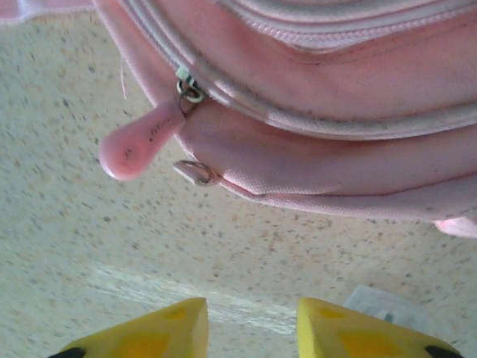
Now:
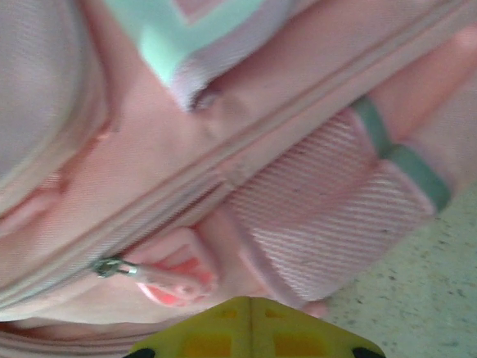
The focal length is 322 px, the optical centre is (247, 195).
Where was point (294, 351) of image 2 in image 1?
on the gripper
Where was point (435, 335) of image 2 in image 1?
out of view
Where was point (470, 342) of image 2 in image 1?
out of view
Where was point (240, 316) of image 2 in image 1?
on the gripper
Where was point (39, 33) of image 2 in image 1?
out of view
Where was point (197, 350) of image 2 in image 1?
on the gripper
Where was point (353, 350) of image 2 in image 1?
on the gripper
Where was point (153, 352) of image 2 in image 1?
on the gripper
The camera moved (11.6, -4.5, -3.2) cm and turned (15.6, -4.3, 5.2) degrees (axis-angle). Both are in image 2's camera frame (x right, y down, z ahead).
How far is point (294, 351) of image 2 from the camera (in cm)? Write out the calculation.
Same point in image 1: it moves with the camera, so can't triangulate
Depth: about 7.3 cm
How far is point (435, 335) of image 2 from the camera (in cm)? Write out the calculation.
Same point in image 1: out of view, so can't triangulate
Depth: about 17.3 cm
